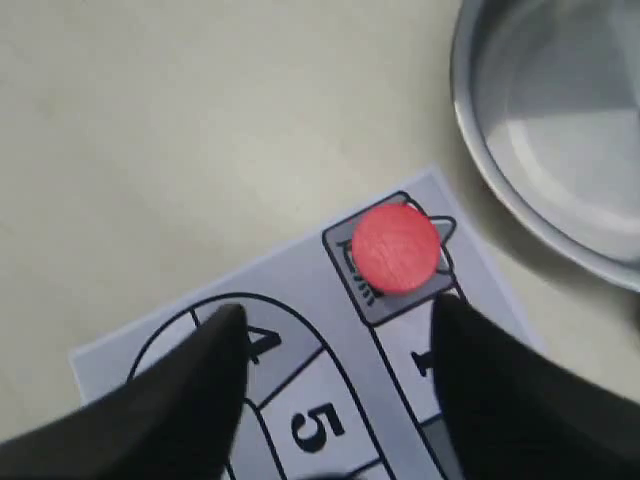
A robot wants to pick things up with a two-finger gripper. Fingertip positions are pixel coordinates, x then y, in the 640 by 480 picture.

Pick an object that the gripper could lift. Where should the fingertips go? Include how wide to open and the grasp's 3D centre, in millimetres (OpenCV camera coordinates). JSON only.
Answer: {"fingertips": [[334, 254], [458, 259]], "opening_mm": 54, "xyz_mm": [33, 16, 216]}

